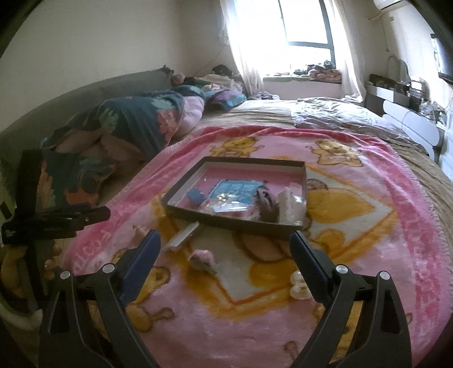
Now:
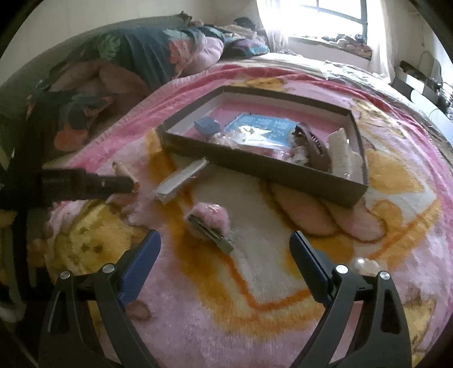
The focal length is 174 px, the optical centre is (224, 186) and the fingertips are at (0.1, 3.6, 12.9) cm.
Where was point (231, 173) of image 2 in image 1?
[213, 229]
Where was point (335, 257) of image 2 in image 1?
[283, 273]
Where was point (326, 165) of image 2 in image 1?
[275, 216]
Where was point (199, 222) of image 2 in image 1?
[196, 260]
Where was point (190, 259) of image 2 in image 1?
[193, 281]
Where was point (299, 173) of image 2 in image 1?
[255, 225]
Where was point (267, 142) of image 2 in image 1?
[235, 206]
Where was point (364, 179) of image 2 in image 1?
[301, 222]
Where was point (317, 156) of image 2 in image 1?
[268, 212]
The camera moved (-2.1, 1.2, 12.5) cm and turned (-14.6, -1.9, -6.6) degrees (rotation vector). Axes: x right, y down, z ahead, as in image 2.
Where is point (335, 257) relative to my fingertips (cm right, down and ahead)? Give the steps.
In image 1: (283, 273)
Lens distortion: too large to triangulate
Depth ≈ 13.0 cm
Right of the camera ≈ 10.5 cm
Down from the camera ≈ 6.8 cm
Offset = (right, down, depth) − fingertips = (10.5, 6.8, 13.0) − (0.1, 3.6, 12.9) = (10.4, 3.2, 0.1) cm
Between the fingers? no
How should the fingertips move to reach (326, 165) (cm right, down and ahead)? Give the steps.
In image 1: (275, 216)
Lens distortion: too large to triangulate
Depth ≈ 17.7 cm
Right of the camera ≈ 11.9 cm
Down from the camera ≈ -2.4 cm
Offset = (right, down, depth) − fingertips = (11.9, -2.4, 17.7) − (0.1, 3.6, 12.9) = (11.8, -6.0, 4.8) cm
Between the fingers? no
